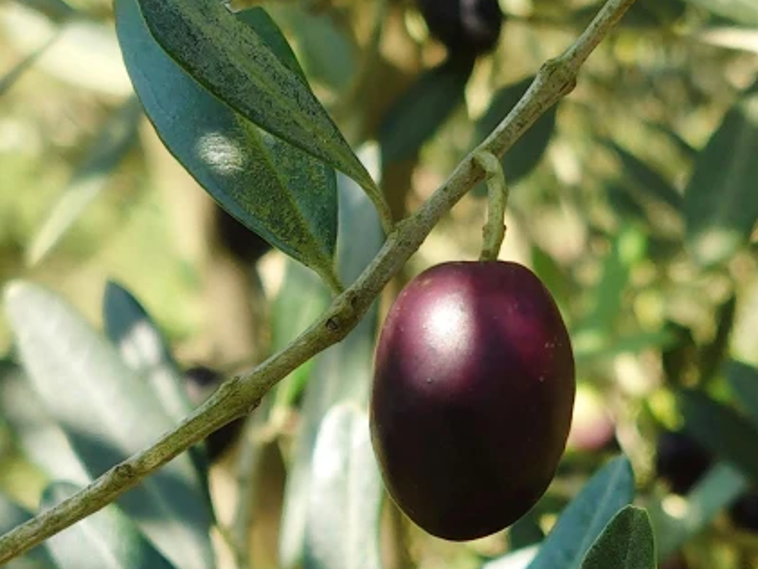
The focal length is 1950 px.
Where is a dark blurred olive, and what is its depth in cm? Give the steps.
Location: (198, 397)
Endpoints: (197, 364), (225, 452)
Size in pixels = sqrt((225 - 197)^2 + (452 - 364)^2) = 92 px
Real size ≈ 1.4 cm
Distance = focal length * real size / size in pixels = 1950 * 1.4 / 92 = 29.7 cm
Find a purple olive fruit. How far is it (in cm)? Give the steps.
Location: (472, 398)
Endpoints: (458, 539), (483, 261)
Size in pixels = sqrt((483 - 458)^2 + (539 - 261)^2) = 279 px
Real size ≈ 2.1 cm
Distance = focal length * real size / size in pixels = 1950 * 2.1 / 279 = 14.7 cm
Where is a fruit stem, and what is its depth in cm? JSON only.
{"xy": [494, 204], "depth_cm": 15.0}
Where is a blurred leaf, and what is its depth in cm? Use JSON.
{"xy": [332, 368], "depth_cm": 22.9}
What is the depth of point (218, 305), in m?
0.347
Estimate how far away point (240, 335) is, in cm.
34.7
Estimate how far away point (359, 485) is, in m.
0.200
